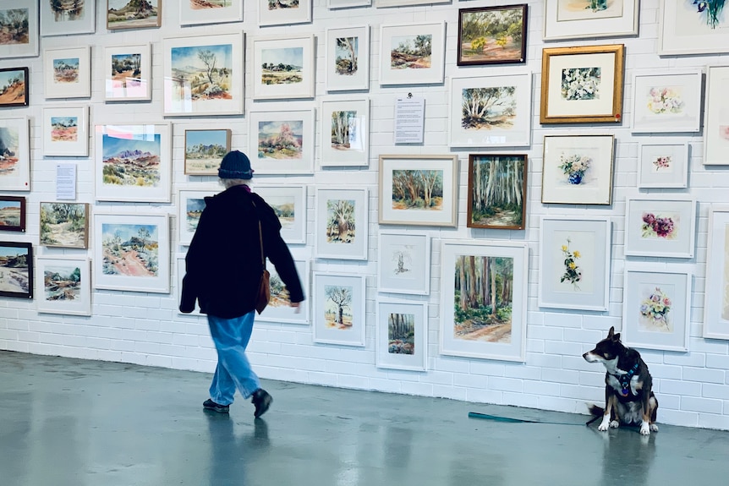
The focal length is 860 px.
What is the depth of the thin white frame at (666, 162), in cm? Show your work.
Edge pixels: (637, 165), (688, 165)
Actual span ≈ 31.6 cm
Apparent span = 688 − 637 = 51 px
Distance from the camera = focal length × actual span / apparent span = 860 × 31.6 / 51 = 532.9 cm
